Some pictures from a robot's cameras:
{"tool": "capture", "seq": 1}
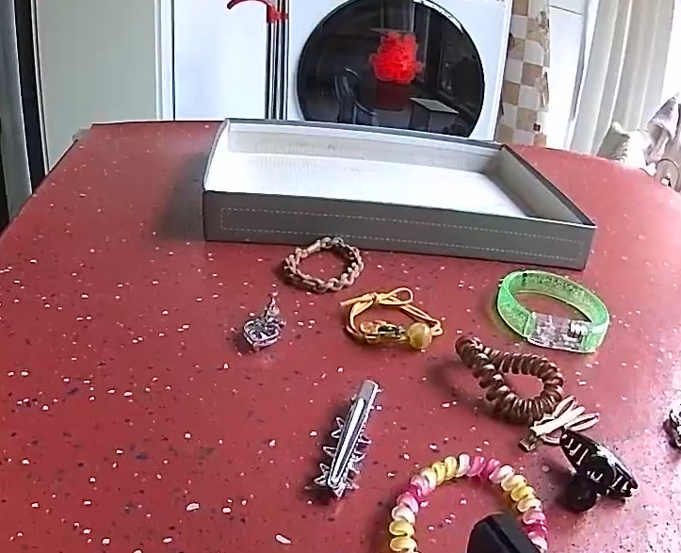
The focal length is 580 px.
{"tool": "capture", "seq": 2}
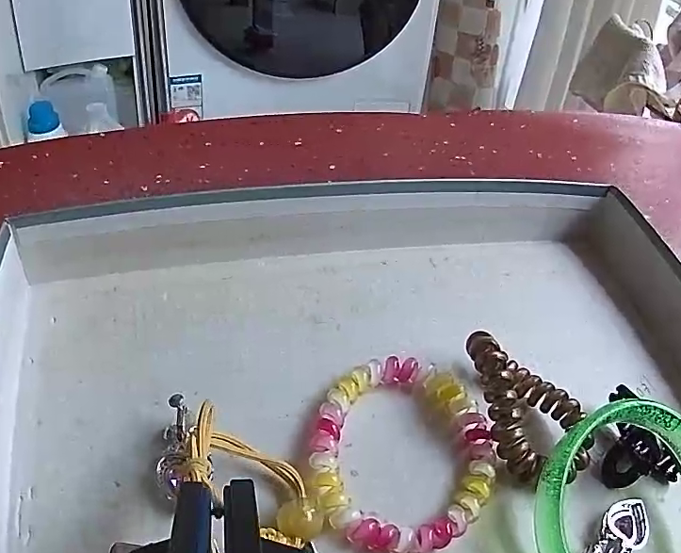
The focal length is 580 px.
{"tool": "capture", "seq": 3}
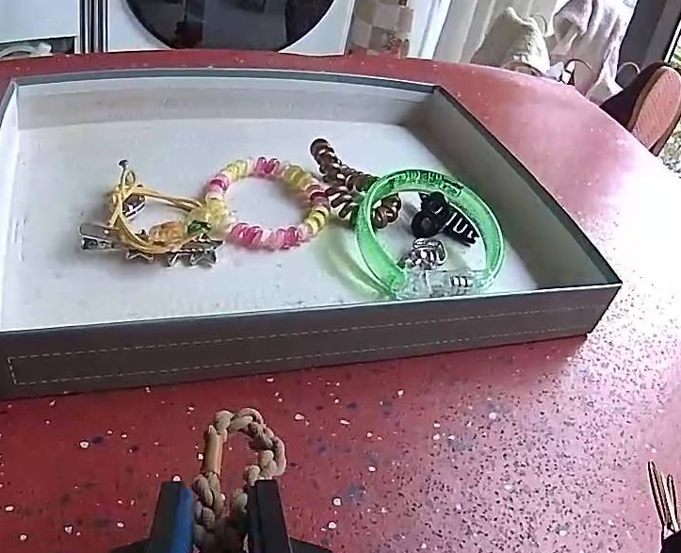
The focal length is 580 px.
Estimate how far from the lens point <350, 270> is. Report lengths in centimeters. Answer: 27.5
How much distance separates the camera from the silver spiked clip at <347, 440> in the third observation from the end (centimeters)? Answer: 23.0
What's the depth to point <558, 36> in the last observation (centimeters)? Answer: 93.1
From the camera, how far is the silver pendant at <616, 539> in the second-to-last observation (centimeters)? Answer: 16.7
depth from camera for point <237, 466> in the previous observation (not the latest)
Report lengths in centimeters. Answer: 17.6
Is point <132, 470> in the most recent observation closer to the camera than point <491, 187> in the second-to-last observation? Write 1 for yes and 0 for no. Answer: 1
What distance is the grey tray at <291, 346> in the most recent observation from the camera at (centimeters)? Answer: 21.3
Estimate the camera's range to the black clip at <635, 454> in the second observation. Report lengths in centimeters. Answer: 18.6
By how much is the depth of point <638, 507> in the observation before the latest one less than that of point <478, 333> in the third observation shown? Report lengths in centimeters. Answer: 7.6
